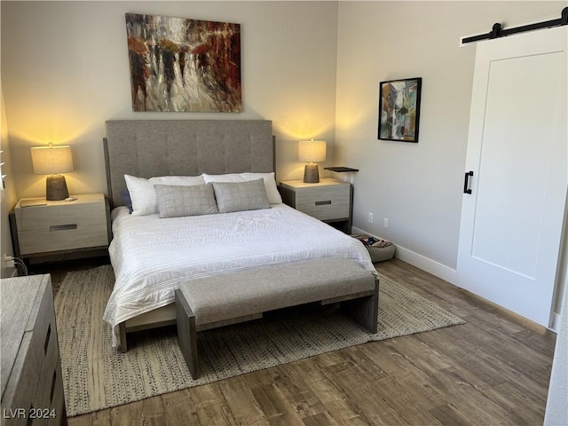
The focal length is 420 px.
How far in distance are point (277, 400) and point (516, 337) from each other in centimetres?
173

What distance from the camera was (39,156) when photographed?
150 inches

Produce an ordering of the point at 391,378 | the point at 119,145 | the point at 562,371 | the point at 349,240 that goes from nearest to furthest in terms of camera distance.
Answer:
the point at 562,371 < the point at 391,378 < the point at 349,240 < the point at 119,145

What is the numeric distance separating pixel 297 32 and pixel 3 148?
3.25 m

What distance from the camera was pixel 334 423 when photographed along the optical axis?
6.78ft

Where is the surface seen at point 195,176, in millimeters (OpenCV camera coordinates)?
(-953, -397, 4551)

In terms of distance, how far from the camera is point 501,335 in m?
2.89

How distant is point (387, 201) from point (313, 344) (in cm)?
222

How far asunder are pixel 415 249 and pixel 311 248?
5.29 ft

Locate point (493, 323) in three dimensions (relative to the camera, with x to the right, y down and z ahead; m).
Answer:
(1.51, 0.80, 3.05)

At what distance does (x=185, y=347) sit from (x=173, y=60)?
3.06 metres

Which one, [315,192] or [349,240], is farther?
[315,192]

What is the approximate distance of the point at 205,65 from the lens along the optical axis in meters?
4.50

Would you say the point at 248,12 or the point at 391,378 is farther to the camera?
the point at 248,12

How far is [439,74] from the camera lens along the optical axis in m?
3.67

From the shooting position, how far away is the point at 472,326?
302 cm

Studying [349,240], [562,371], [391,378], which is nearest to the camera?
[562,371]

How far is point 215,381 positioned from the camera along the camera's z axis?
2398 mm

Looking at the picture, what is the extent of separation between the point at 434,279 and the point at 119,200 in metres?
3.20

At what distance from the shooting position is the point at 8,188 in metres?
3.71

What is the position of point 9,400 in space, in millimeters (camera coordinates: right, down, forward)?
(-622, 425, 956)

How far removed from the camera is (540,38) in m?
2.79

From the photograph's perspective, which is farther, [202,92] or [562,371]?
[202,92]
